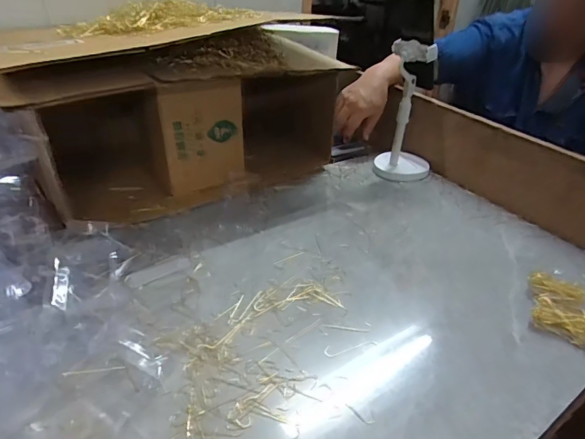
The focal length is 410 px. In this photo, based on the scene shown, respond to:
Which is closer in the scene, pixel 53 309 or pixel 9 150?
pixel 53 309

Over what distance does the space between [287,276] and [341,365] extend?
0.536ft

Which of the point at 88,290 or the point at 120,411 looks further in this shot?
the point at 88,290

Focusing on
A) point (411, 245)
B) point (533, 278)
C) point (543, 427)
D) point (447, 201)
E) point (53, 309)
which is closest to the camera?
point (543, 427)

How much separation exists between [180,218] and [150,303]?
193mm

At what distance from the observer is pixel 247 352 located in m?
0.470

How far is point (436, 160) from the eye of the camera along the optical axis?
1000 mm

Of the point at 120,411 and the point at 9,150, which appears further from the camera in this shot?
the point at 9,150

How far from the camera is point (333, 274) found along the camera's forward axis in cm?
60.0

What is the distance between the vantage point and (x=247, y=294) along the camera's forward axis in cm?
55.4

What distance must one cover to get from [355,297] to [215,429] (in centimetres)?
24.4

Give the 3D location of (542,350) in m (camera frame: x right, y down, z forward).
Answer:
(0.307, 0.161, 0.485)

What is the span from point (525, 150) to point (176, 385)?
70.6cm

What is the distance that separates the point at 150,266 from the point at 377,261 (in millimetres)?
327

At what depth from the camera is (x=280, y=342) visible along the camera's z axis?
0.485 metres

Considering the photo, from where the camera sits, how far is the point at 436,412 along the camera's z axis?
41.6cm

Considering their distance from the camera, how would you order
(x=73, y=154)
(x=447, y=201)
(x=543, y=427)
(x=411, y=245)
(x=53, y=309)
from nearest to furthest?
(x=543, y=427) < (x=53, y=309) < (x=411, y=245) < (x=447, y=201) < (x=73, y=154)

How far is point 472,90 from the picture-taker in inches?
52.56

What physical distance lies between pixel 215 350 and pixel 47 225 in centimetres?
29.6

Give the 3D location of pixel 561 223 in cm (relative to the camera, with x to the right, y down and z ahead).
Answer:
(54.1, 0.9, 79.1)

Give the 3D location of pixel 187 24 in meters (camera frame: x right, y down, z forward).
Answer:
(-0.158, -0.296, 0.647)

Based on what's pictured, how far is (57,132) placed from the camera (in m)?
0.882

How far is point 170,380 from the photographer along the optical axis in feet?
1.441
